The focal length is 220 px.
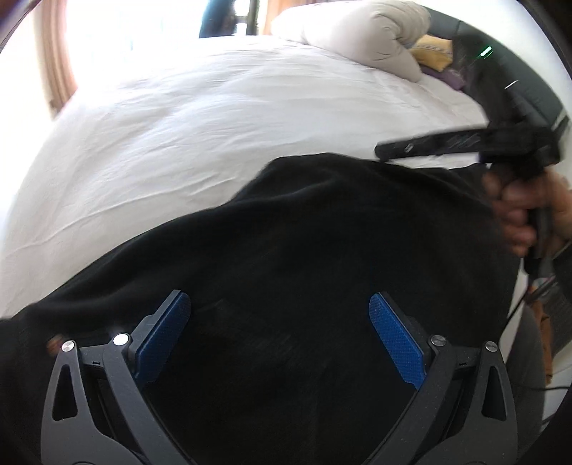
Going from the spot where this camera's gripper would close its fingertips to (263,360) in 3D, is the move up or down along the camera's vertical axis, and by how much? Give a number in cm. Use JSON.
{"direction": "down", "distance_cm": 3.4}

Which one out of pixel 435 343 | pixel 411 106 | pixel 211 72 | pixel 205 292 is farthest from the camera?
pixel 411 106

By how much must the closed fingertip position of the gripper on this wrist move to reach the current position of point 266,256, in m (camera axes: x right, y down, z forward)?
(-0.009, -0.020, 0.009)

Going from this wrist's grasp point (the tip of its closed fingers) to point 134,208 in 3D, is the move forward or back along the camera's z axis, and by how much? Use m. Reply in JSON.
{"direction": "forward", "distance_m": 0.042}

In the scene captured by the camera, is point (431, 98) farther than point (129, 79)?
Yes

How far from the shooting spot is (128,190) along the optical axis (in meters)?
0.182

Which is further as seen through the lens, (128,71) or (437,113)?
(437,113)

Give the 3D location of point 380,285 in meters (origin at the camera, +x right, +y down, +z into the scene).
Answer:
(0.068, 0.036, 0.140)

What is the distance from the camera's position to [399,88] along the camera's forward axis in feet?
2.060

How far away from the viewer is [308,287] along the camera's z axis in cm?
13.4

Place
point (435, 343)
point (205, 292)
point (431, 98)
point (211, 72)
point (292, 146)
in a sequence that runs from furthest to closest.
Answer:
point (431, 98) > point (211, 72) > point (292, 146) > point (205, 292) > point (435, 343)

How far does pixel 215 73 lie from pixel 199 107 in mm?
158

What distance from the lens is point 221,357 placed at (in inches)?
4.09

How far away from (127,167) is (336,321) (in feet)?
0.829

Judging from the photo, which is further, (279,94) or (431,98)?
(431,98)

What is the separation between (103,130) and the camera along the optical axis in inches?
8.67

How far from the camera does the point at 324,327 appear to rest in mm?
121

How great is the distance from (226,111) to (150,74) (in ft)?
0.955

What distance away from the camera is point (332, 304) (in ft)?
0.424

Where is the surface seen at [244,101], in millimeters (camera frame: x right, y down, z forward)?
(-57, -199, 292)

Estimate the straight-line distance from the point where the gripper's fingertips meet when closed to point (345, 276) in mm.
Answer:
43

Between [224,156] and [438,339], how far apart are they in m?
0.240

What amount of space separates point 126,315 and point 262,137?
0.235m

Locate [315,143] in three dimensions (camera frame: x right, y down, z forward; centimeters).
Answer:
(4.2, -11.3, 26.4)

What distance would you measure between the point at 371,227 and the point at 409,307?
67 mm

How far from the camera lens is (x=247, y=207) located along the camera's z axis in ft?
0.494

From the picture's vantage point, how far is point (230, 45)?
0.658 m
